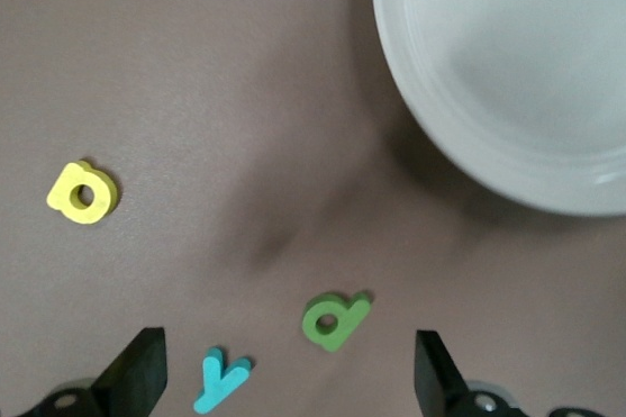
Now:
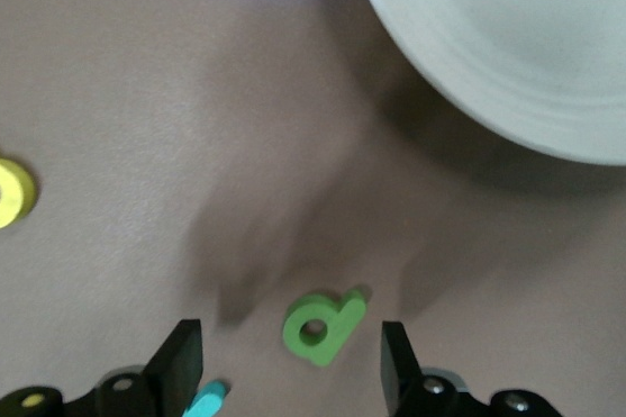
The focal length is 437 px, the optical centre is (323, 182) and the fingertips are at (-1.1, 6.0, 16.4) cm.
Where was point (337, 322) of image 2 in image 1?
[346, 317]
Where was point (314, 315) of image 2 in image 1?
[328, 310]
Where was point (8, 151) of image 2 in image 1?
[100, 163]
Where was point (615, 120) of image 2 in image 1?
[576, 176]
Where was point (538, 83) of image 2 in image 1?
[519, 142]
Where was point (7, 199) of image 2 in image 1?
[98, 202]
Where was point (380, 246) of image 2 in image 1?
[385, 259]
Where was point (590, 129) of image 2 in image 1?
[556, 183]
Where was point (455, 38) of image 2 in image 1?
[454, 101]
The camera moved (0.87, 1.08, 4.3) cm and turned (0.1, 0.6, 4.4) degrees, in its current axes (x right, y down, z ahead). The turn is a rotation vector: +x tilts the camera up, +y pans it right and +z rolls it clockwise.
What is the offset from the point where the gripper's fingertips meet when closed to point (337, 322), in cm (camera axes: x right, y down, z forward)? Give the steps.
Match in image 1: (346, 317)
Lens distortion: small
Corrected for the turn = (346, 317) rotated by (-0.1, -0.6, -4.4) degrees = (352, 316)
Parallax in x = 352 - 337 = 15 px
Pixels from centre = 352 - 323 = 29 px
Depth = (focal length × move right - pixels from centre × move ahead) / parallax = (437 × 0.87 - 29 × 4.3) / 15 = (380.19 - 124.7) / 15 = 255.49 / 15 = 17.0 cm
Right of the camera = (x - centre x) × depth / focal length = (337 - 323) × 17.0 / 437 = 0.5 cm
Down from the camera = (y - centre y) × depth / focal length = (322 - 182) × 17.0 / 437 = 5.4 cm
From the fingertips = (right, down, depth) - fingertips = (0.5, 5.4, 17.0) - (-1.1, 6.0, 16.4) = (1.6, -0.6, 0.6) cm
If I closed now, would that point be between the fingertips? maybe
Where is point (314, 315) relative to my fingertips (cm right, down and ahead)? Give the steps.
Match in image 1: (328, 310)
Lens distortion: small
Corrected for the turn = (328, 310) rotated by (-0.1, -0.6, -4.4) degrees = (333, 310)
Parallax in x = 333 - 314 = 19 px
Pixels from centre = 333 - 323 = 10 px
Depth = (focal length × move right - pixels from centre × move ahead) / parallax = (437 × 0.87 - 10 × 4.3) / 19 = (380.19 - 43) / 19 = 337.19 / 19 = 17.7 cm
Right of the camera = (x - centre x) × depth / focal length = (314 - 323) × 17.7 / 437 = -0.4 cm
Down from the camera = (y - centre y) × depth / focal length = (315 - 182) × 17.7 / 437 = 5.4 cm
From the fingertips = (right, down, depth) - fingertips = (-0.4, 5.4, 17.7) - (-1.1, 6.0, 16.4) = (0.7, -0.6, 1.3) cm
If I closed now, would that point be between the fingertips? maybe
